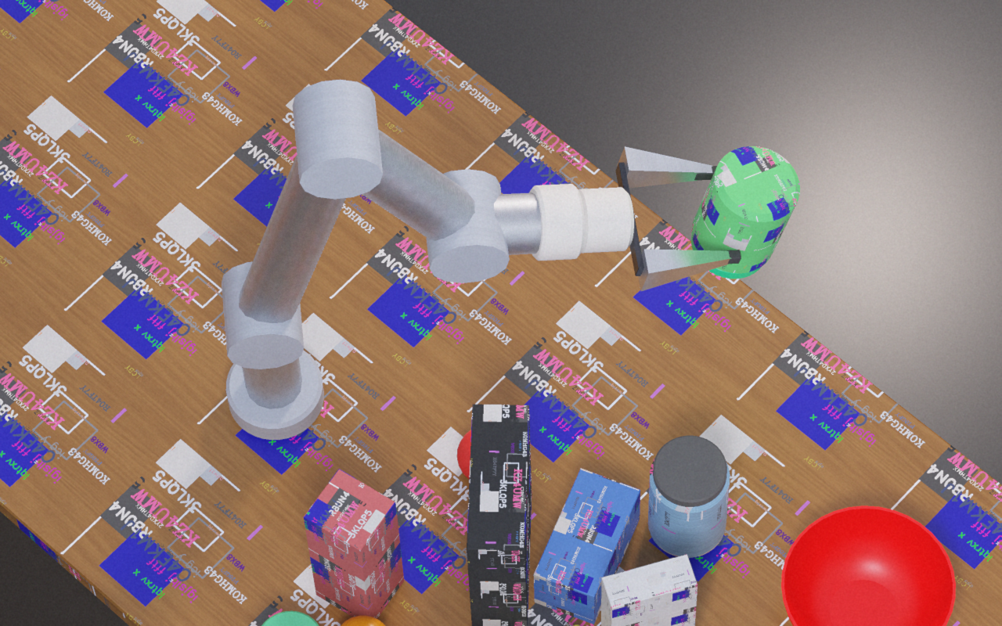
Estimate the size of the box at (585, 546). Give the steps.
Actual size ~ 14.6 cm
Edge pixels: (558, 610), (615, 480)
Size in pixels = sqrt((615 - 558)**2 + (610 - 480)**2) = 142 px
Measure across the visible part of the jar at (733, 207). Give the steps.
Actual size ~ 8.5 cm
Edge pixels: (705, 194), (783, 231)
Size in pixels = sqrt((783 - 705)**2 + (231 - 194)**2) = 86 px
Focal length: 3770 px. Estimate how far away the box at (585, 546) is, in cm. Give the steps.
Distance from the camera = focal length * actual size / size in pixels = 3770 * 14.6 / 142 = 387.6 cm
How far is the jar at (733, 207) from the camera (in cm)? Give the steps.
Distance from the camera = focal length * actual size / size in pixels = 3770 * 8.5 / 86 = 372.6 cm
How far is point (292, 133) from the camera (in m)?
4.175
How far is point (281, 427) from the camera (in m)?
3.975
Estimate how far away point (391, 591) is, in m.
3.900
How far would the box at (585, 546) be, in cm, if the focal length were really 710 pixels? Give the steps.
Distance from the camera = focal length * actual size / size in pixels = 710 * 14.6 / 142 = 73.0 cm
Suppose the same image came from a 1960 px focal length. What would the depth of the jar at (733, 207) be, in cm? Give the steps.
Distance from the camera = focal length * actual size / size in pixels = 1960 * 8.5 / 86 = 193.7 cm
